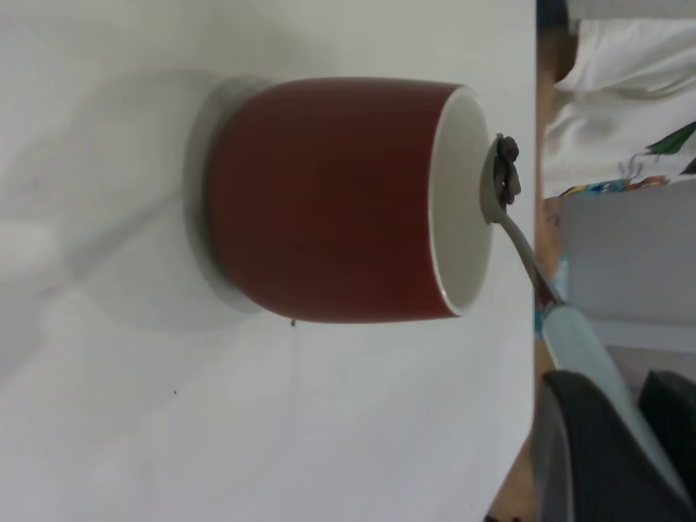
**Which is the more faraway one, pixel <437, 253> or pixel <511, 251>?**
pixel <511, 251>

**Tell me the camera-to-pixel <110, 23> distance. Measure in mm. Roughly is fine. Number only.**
203

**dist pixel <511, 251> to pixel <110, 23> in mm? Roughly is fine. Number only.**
529

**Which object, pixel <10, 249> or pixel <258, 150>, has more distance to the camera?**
pixel <258, 150>

